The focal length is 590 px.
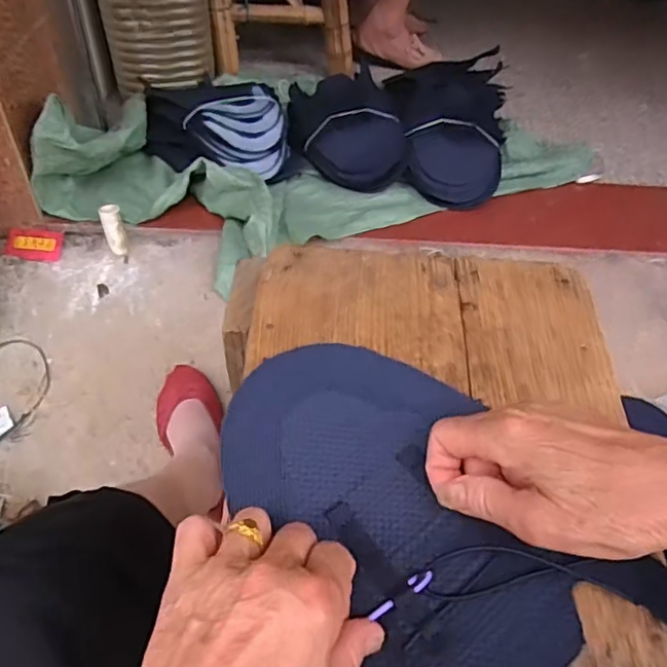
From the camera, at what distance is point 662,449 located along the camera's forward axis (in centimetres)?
25.6

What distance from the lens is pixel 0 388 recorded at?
0.873m

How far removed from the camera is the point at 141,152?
1.084 m

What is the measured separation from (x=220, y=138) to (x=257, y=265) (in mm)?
645

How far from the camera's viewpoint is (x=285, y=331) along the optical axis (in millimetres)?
399

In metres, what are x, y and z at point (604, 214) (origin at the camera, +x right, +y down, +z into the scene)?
(0.508, -0.223, 1.101)

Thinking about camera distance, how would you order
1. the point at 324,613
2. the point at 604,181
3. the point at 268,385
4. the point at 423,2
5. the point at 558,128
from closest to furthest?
the point at 324,613, the point at 268,385, the point at 604,181, the point at 558,128, the point at 423,2

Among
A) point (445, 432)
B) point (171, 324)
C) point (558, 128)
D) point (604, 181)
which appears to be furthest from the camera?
point (558, 128)

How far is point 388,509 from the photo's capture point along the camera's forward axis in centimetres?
33.0

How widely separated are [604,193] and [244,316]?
3.133 ft

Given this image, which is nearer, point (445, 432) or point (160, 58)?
point (445, 432)

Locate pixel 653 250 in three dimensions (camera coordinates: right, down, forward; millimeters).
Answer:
(580, -151, 1066)

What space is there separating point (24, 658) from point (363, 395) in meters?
0.225

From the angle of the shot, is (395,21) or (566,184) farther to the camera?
(395,21)

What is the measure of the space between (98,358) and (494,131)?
0.832 metres

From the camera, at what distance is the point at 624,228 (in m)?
1.087

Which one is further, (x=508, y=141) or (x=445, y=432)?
(x=508, y=141)

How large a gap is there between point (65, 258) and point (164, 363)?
27.5 centimetres

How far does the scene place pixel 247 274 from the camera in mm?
436

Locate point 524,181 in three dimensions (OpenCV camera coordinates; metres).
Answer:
(0.360, -0.286, 1.109)

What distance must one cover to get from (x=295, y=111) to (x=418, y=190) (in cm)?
29.2

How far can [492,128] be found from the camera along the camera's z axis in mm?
1145

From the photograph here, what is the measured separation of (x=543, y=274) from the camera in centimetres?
43.8
